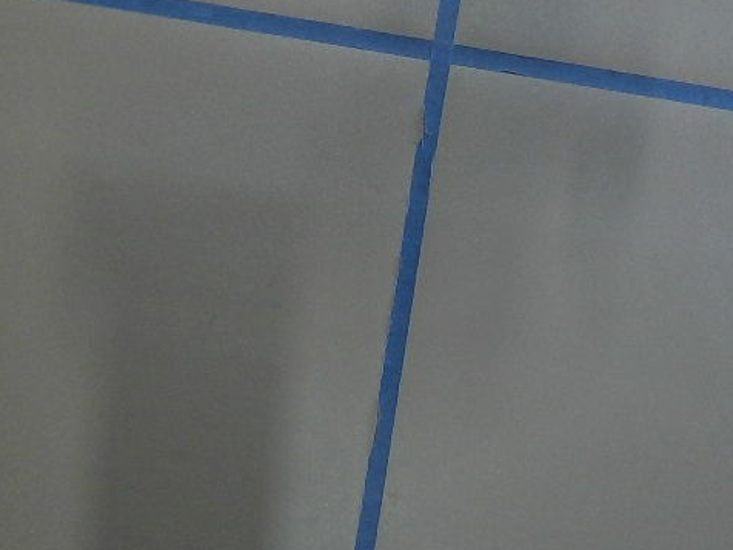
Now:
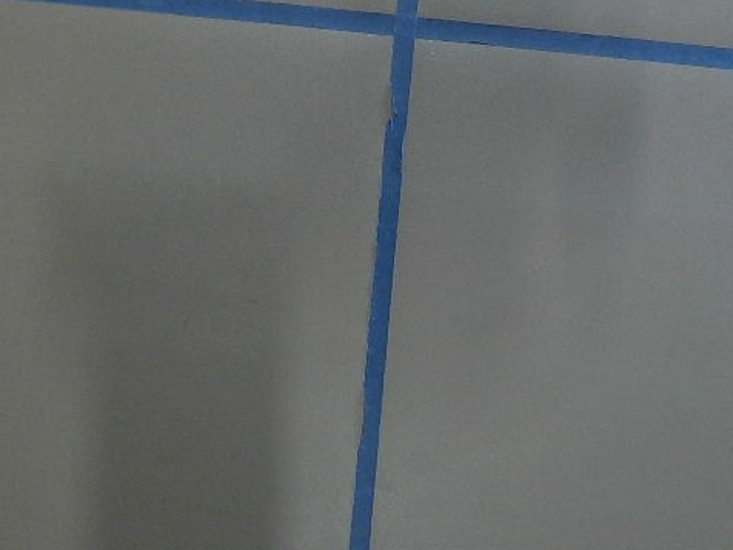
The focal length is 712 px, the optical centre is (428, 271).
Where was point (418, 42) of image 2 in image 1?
[453, 68]
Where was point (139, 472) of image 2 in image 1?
[154, 465]
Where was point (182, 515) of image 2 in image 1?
[193, 510]
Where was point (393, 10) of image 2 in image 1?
[431, 36]
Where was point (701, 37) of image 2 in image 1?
[723, 81]
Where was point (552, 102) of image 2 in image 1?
[577, 133]
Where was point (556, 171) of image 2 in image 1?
[577, 200]
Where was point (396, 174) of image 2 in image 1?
[423, 193]
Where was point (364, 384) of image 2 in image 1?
[379, 393]
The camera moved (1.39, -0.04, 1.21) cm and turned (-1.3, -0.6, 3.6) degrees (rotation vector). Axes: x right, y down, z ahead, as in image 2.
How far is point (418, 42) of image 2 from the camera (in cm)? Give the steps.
Match in image 1: (453, 68)
Lens distortion: small
Without the rotation = (453, 68) rotated by (1.3, 0.6, -3.6) degrees = (447, 49)
Shift in x = 447 - 418 = 29 px
Pixels from centre = 447 - 428 = 19 px
Depth = (focal length × move right - pixels from centre × move ahead) / shift = (712 × 1.39 - 19 × 1.21) / 29 = (989.68 - 22.99) / 29 = 966.69 / 29 = 33.3 cm
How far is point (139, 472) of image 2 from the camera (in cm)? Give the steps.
Match in image 1: (154, 465)
Lens distortion: small
Without the rotation = (154, 465) rotated by (1.3, 0.6, -3.6) degrees = (176, 463)
Shift in x = 176 - 139 = 37 px
Pixels from centre = 176 - 428 = -252 px
Depth = (focal length × move right - pixels from centre × move ahead) / shift = (712 × 1.39 - (-252) × 1.21) / 37 = (989.68 - (-304.92)) / 37 = 1294.6 / 37 = 35.0 cm
